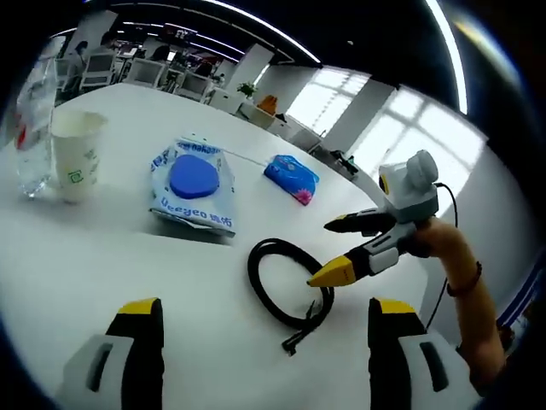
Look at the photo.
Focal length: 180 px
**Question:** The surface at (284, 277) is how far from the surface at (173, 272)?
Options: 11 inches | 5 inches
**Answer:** 5 inches

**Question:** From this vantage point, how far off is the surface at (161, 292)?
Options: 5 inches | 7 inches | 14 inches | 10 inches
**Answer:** 5 inches

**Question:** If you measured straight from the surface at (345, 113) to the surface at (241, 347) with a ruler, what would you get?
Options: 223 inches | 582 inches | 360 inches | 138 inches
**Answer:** 138 inches

